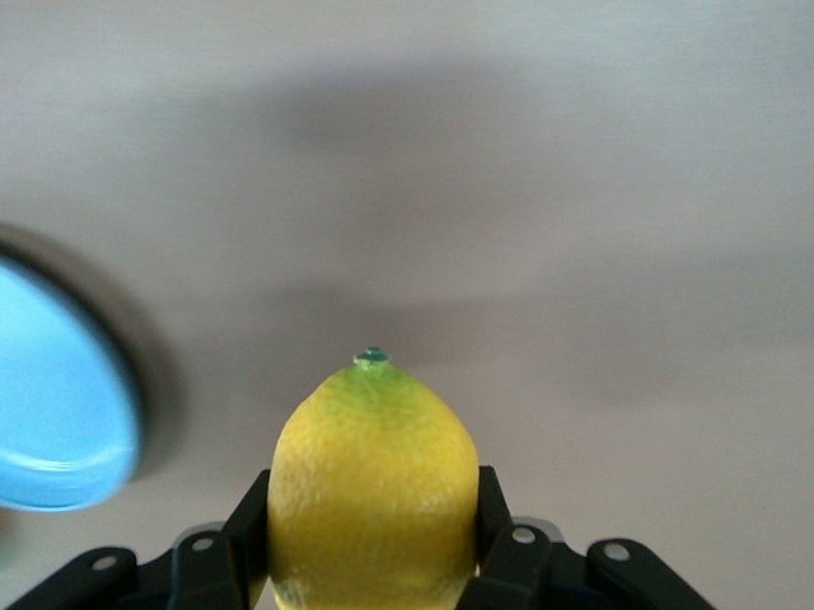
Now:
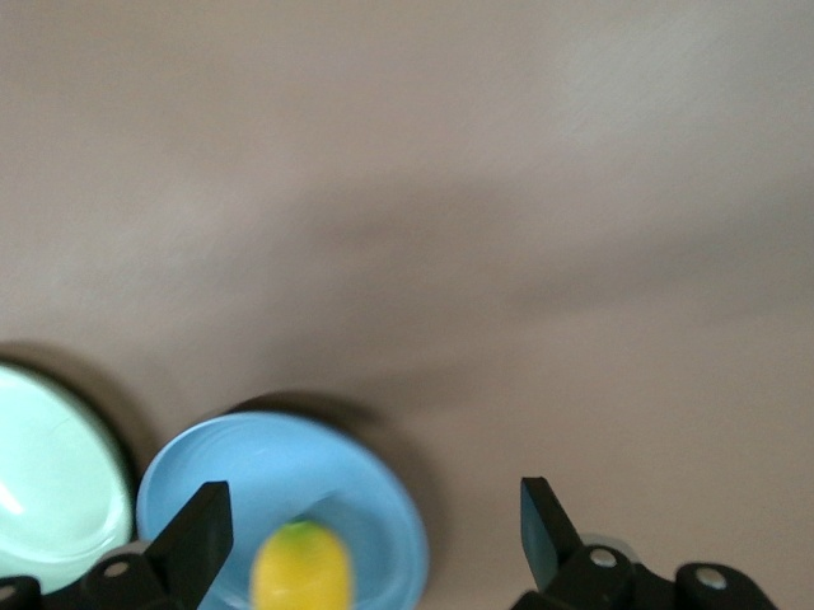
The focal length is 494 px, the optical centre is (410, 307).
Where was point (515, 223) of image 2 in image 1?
[228, 35]
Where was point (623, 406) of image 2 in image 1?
[355, 295]
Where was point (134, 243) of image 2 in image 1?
out of view
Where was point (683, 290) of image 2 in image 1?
[427, 164]
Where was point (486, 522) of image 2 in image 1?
[215, 399]
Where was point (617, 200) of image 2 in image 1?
[353, 23]
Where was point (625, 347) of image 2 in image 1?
[358, 225]
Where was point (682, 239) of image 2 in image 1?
[429, 94]
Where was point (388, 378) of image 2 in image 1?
[96, 217]
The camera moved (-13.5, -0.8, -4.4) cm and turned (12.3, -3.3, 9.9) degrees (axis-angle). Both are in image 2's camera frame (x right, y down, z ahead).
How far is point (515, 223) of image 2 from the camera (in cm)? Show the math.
Match in image 1: (228, 35)
Lens distortion: small
Without the rotation = (228, 35) rotated by (-12.3, 3.3, -9.9) degrees = (242, 192)
Parallax in x = 242 - 515 = -273 px
Pixels from centre = 242 - 410 = -168 px
Depth = (focal length · move right - pixels from centre · move ahead) / parallax = (494 · (-13.5) - (-168) · (-4.4)) / (-273) = (-6669 - 739.2) / (-273) = -7408.2 / (-273) = 27.1 cm
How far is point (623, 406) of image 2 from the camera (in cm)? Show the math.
Match in image 1: (355, 295)
Lens distortion: small
Without the rotation = (355, 295) rotated by (-12.3, 3.3, -9.9) degrees = (391, 409)
Parallax in x = 391 - 623 = -232 px
Pixels from centre = 391 - 410 = -19 px
Depth = (focal length · move right - pixels from centre · move ahead) / parallax = (494 · (-13.5) - (-19) · (-4.4)) / (-232) = (-6669 - 83.6) / (-232) = -6752.6 / (-232) = 29.1 cm
